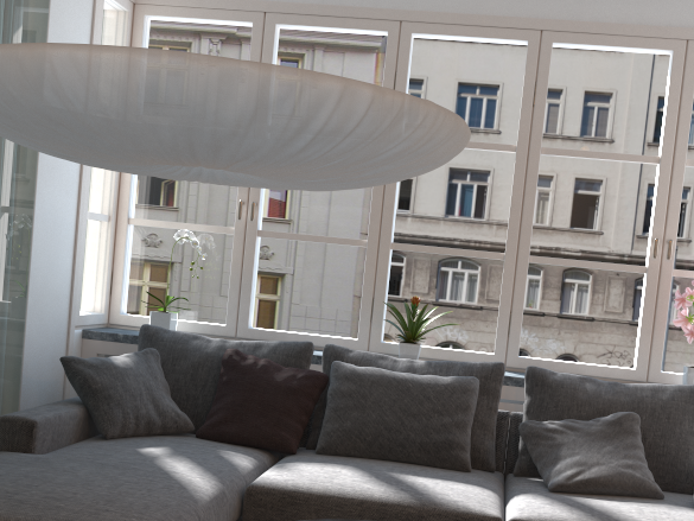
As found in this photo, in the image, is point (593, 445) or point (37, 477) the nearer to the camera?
point (37, 477)

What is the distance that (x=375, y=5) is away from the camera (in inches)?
210

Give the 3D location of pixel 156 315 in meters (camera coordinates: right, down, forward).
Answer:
(-0.95, 0.27, 5.20)

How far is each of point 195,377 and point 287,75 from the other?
2.58m

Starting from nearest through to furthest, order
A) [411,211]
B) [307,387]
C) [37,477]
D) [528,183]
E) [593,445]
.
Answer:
[37,477] → [593,445] → [307,387] → [528,183] → [411,211]

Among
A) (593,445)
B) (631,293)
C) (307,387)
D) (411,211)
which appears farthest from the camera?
(411,211)

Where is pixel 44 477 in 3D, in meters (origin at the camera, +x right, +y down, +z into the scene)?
(-1.00, 0.72, 3.42)

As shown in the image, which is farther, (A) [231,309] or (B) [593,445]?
(A) [231,309]

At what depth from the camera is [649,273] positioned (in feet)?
16.7

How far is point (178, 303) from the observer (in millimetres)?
64251

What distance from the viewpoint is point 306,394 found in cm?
453

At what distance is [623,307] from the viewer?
186 ft

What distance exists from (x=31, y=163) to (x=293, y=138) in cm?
236

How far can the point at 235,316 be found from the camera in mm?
5384

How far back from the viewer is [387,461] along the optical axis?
4369 millimetres

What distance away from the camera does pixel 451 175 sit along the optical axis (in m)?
61.1

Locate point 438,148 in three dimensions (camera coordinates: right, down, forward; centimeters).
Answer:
(24, -29, 278)

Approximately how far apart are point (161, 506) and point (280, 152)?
1.30m

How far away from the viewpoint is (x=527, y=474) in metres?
4.41

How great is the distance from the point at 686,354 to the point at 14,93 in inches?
2203

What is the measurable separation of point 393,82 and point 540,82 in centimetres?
72

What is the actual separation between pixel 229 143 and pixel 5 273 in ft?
7.17

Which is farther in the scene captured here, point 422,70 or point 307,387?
point 422,70
